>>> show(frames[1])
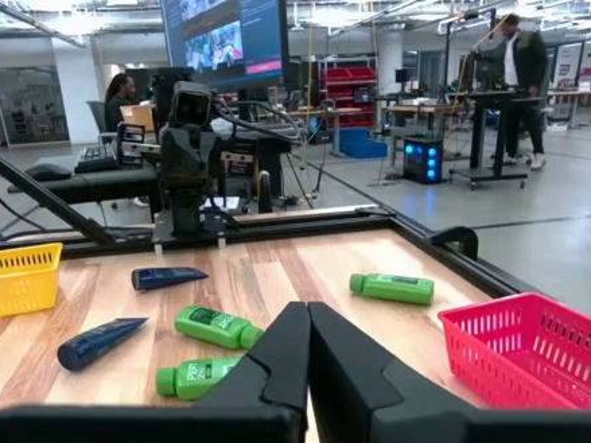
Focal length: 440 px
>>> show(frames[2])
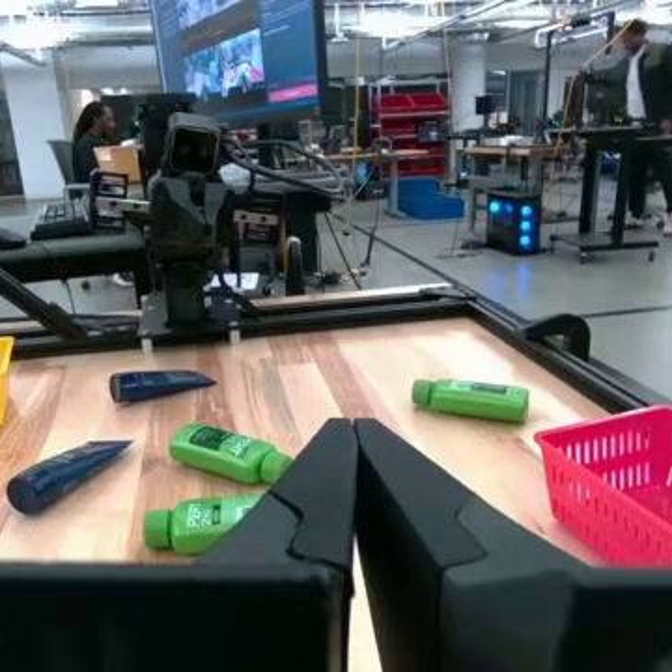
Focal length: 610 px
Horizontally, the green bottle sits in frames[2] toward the left.
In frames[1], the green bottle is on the left.
